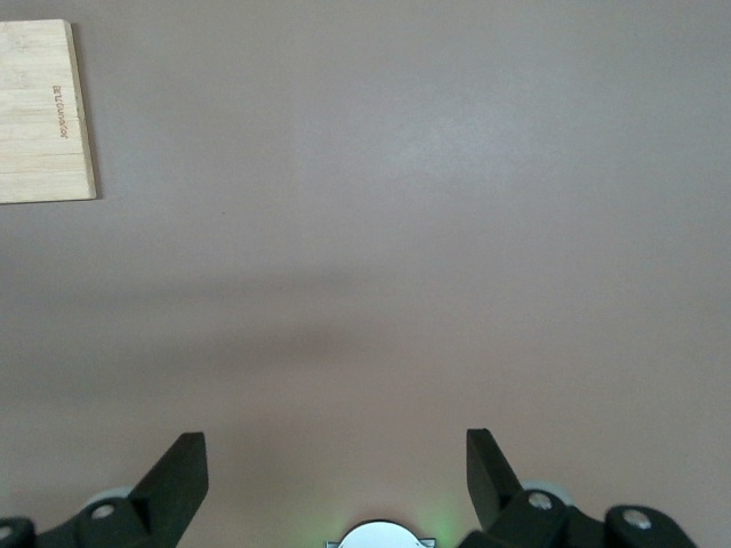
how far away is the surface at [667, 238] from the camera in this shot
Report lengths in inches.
25.0 inches.
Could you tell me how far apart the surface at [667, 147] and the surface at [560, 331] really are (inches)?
11.8 inches.
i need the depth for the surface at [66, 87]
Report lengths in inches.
23.9 inches.
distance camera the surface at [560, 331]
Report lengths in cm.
66.4 centimetres.
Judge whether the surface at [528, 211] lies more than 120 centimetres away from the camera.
No.
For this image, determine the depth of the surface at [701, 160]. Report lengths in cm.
61.6 centimetres.
